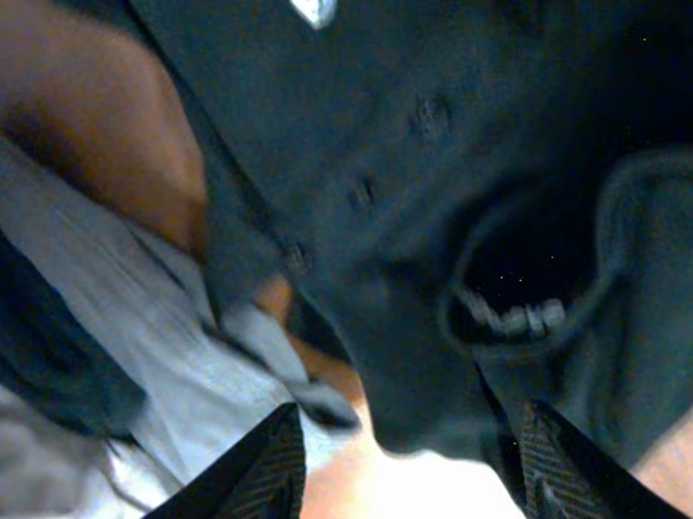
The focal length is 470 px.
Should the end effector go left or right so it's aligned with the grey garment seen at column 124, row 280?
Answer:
Left
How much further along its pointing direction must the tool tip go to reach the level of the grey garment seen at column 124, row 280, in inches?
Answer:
3.8 inches
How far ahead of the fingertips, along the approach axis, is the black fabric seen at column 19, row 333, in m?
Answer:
0.078 metres
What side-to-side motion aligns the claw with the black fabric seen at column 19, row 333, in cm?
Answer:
Left: 15.4 centimetres
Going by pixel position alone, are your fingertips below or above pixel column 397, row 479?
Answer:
Above
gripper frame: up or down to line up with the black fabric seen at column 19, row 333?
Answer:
Down
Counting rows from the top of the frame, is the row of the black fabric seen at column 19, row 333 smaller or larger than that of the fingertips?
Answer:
Smaller
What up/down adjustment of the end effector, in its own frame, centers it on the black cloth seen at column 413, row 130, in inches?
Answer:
Up: 1.7 inches
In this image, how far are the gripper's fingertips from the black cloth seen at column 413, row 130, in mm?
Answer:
90 millimetres
